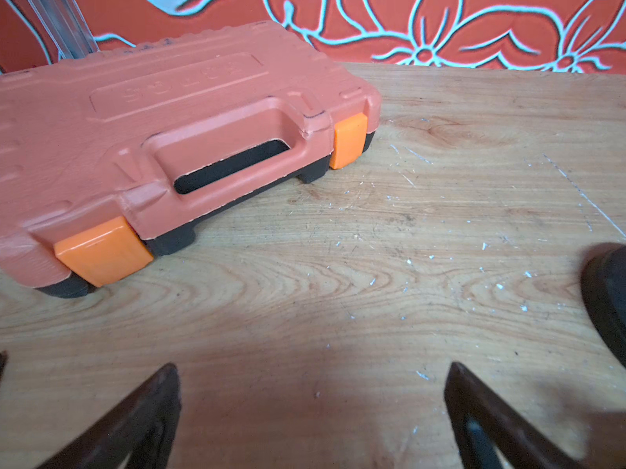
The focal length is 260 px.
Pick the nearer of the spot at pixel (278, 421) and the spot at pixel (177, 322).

The spot at pixel (278, 421).

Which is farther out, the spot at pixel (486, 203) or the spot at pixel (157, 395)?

The spot at pixel (486, 203).

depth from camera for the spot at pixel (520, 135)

292 mm.

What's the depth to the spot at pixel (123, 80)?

207 mm.

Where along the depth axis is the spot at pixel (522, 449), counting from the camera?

63 mm.

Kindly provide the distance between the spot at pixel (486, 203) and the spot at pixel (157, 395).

259 mm.

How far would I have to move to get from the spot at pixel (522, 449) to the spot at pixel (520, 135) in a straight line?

330 mm.

